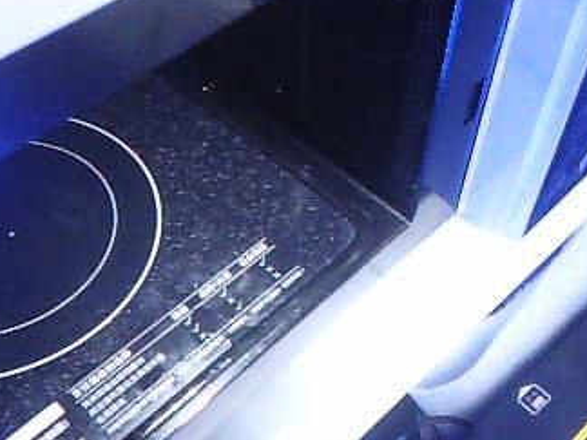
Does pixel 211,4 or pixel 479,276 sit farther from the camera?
The farther one is pixel 479,276.
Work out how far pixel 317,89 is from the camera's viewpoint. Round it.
It's 16 in away.
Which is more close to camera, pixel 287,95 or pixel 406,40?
That would be pixel 406,40.
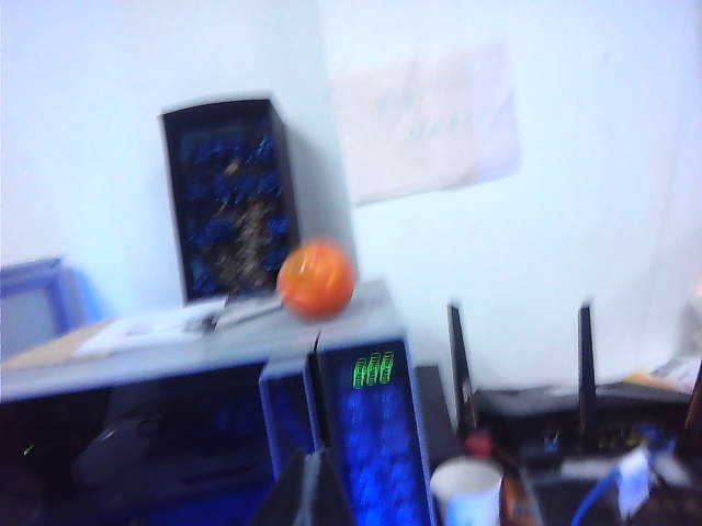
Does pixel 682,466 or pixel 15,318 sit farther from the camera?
The farther one is pixel 15,318.
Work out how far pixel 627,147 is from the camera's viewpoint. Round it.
It's 32 in away.
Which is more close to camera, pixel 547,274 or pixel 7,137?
That would be pixel 547,274.
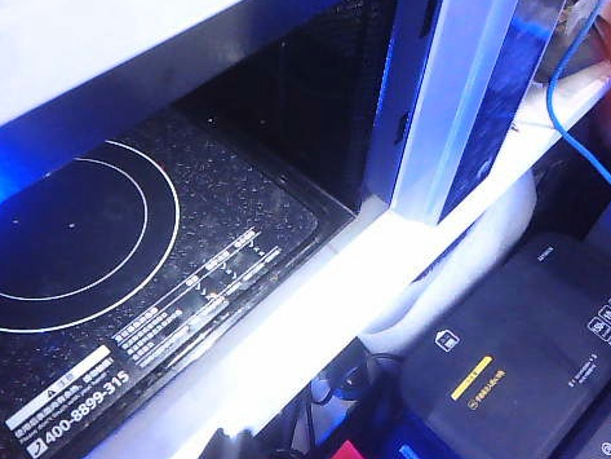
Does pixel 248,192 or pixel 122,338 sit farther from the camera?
The farther one is pixel 248,192.
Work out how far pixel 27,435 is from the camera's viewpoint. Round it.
It's 12 in away.
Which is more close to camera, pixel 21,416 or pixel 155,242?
That would be pixel 21,416.
